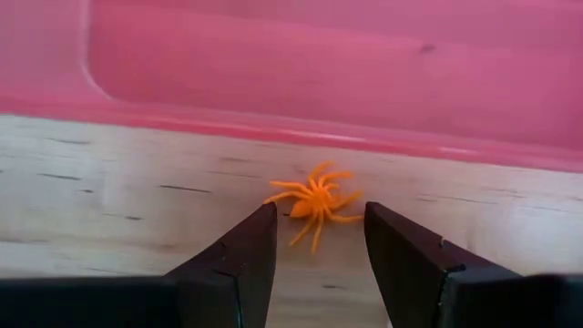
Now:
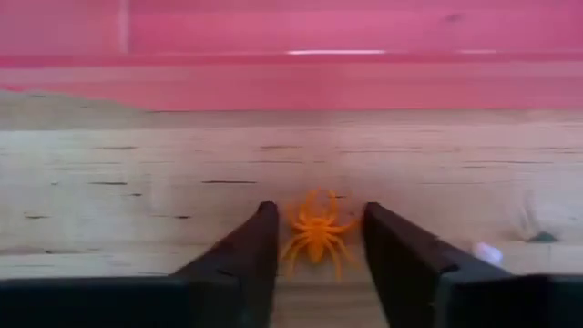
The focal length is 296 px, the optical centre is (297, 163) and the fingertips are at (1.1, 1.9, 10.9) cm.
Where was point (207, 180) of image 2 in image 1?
[162, 187]
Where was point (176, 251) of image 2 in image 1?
[126, 249]
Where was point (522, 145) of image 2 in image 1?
[473, 185]
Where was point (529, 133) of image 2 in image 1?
[481, 175]
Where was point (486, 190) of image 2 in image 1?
[435, 223]
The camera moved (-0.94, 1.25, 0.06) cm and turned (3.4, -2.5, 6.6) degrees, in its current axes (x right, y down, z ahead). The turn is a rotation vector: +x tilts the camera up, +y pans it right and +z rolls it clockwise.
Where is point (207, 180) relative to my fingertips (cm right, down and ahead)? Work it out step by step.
Same point in image 1: (162, 187)
Lens distortion: small
Corrected for the turn = (162, 187) rotated by (-3.4, 2.5, -6.6) degrees = (181, 219)
Parallax in y = 219 - 180 = 39 px
Pixels from centre = 219 - 163 = 56 px
Depth = (focal length · move down - pixels from centre · move ahead) / parallax = (296 · 1.25 - 56 · 0.06) / 39 = (370 - 3.36) / 39 = 366.64 / 39 = 9.4 cm
Right of the camera = (x - centre x) · depth / focal length = (207 - 297) · 9.4 / 296 = -2.9 cm
Down from the camera = (y - centre y) · depth / focal length = (180 - 163) · 9.4 / 296 = 0.5 cm
From the fingertips = (right, down, depth) - fingertips = (-2.9, 0.5, 9.4) - (1.1, 1.9, 10.9) = (-4.0, -1.4, -1.5) cm
Between the fingers? maybe
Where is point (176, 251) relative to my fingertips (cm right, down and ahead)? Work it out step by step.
Same point in image 1: (126, 249)
Lens distortion: small
Corrected for the turn = (126, 249) rotated by (-3.4, 2.5, -6.6) degrees = (151, 285)
Parallax in y = 285 - 251 = 34 px
Pixels from centre = 285 - 163 = 122 px
Depth = (focal length · move down - pixels from centre · move ahead) / parallax = (296 · 1.25 - 122 · 0.06) / 34 = (370 - 7.32) / 34 = 362.68 / 34 = 10.7 cm
Right of the camera = (x - centre x) · depth / focal length = (176 - 297) · 10.7 / 296 = -4.4 cm
Down from the camera = (y - centre y) · depth / focal length = (251 - 163) · 10.7 / 296 = 3.2 cm
From the fingertips = (right, down, depth) - fingertips = (-4.4, 3.2, 10.7) - (1.1, 1.9, 10.9) = (-5.5, 1.3, -0.2) cm
Between the fingers? no
